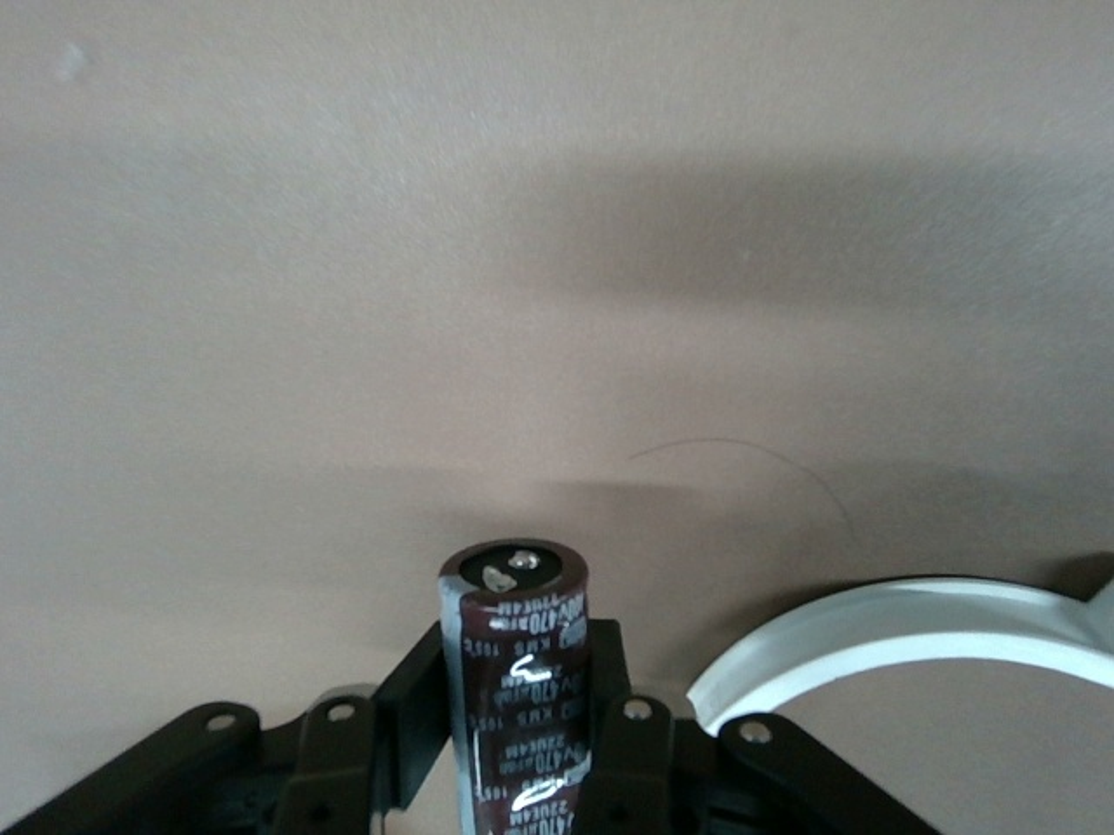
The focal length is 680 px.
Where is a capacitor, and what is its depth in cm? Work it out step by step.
Pixel: (512, 592)
Edge pixels: (450, 689), (589, 686)
Span in pixels = √((589 - 450)² + (689 - 686)²) = 139 px
Actual span ≈ 2.7 cm
Distance from the camera = focal length × actual span / span in pixels = 680 × 2.7 / 139 = 13.2 cm
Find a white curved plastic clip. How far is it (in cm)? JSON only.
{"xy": [902, 621], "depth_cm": 17.1}
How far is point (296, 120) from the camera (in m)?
0.17
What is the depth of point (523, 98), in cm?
16.0
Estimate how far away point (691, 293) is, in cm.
16.9
